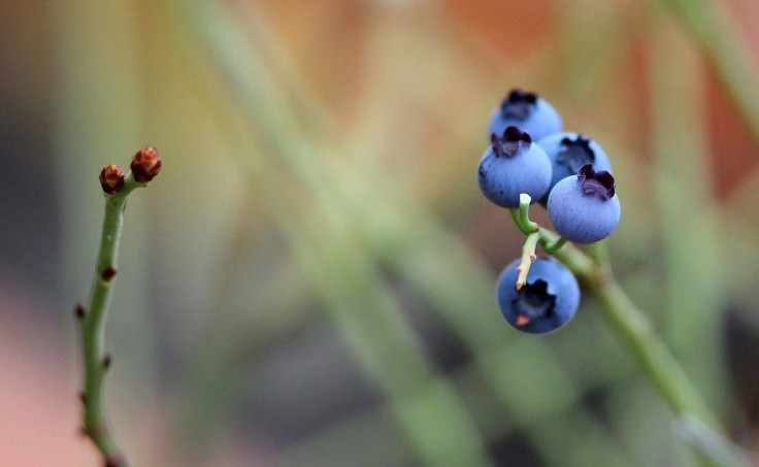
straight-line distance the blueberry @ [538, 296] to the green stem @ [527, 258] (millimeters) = 15
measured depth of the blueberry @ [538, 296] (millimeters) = 129
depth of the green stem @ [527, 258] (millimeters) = 115
